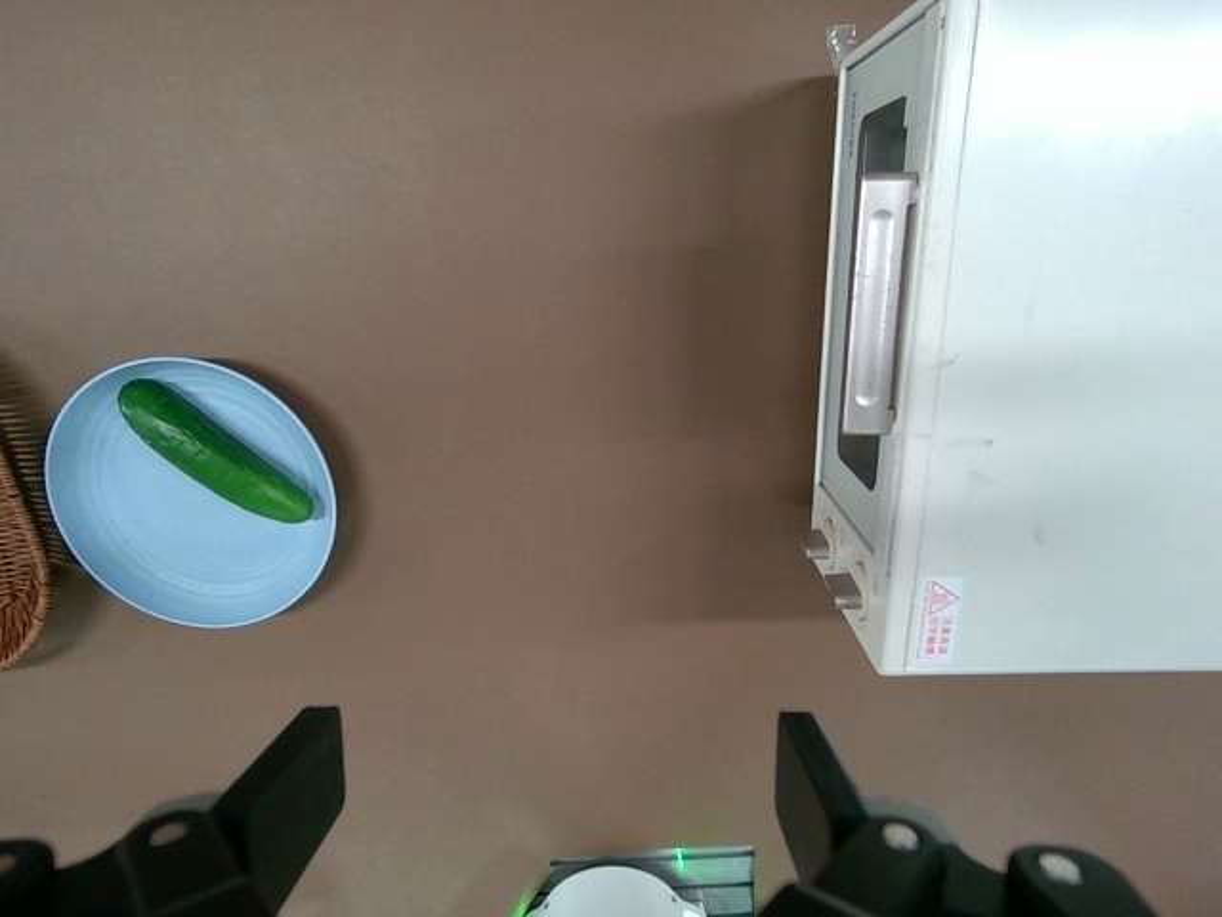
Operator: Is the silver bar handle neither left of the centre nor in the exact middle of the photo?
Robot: yes
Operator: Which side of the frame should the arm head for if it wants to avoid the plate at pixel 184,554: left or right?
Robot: right
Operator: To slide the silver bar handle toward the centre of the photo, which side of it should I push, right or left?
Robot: right
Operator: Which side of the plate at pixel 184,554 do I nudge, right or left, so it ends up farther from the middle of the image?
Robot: right
